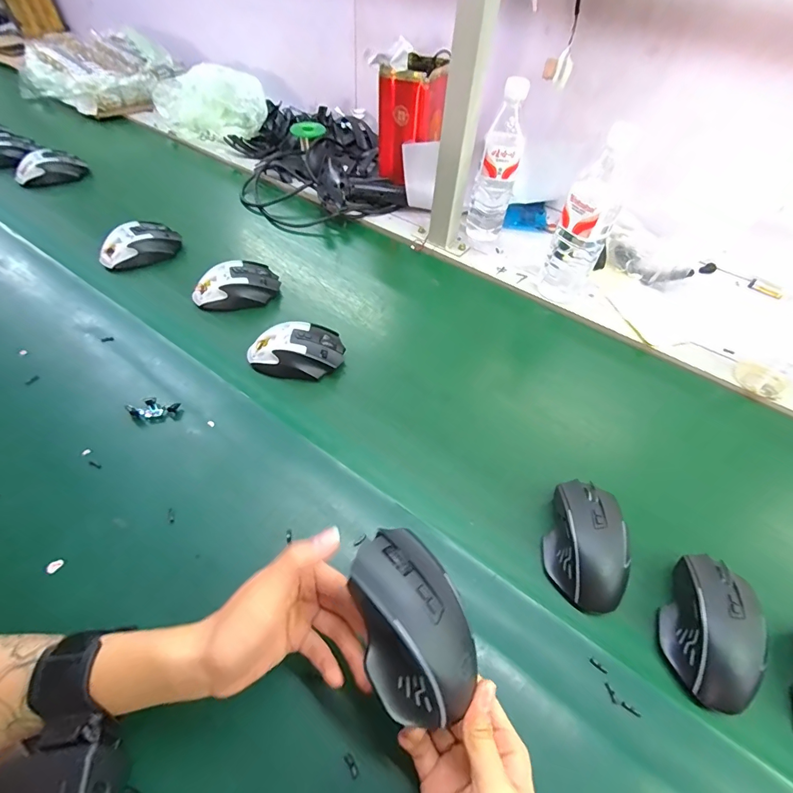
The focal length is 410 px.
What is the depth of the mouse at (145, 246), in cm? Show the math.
Endpoints: (99, 252), (181, 236)
Real span ≈ 12.9 cm
Apparent span = sqrt((181 - 99)^2 + (252 - 236)^2) = 84 px
Distance from the camera = focal length * real span / apparent span = 410 * 12.9 / 84 = 63.0 cm
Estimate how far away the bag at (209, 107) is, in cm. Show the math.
Endpoints: (152, 95), (267, 109)
Real span ≈ 26.8 cm
Apparent span = sqrt((267 - 152)^2 + (109 - 95)^2) = 116 px
Distance from the camera = focal length * real span / apparent span = 410 * 26.8 / 116 = 94.7 cm
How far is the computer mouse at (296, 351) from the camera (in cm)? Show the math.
Endpoints: (246, 351), (344, 359)
Real span ≈ 12.2 cm
Apparent span = sqrt((344 - 246)^2 + (359 - 351)^2) = 98 px
Distance from the camera = focal length * real span / apparent span = 410 * 12.2 / 98 = 51.0 cm
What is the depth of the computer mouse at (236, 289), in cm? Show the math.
Endpoints: (191, 295), (281, 283)
Real span ≈ 13.0 cm
Apparent span = sqrt((281 - 191)^2 + (295 - 283)^2) = 91 px
Distance from the camera = focal length * real span / apparent span = 410 * 13.0 / 91 = 58.6 cm
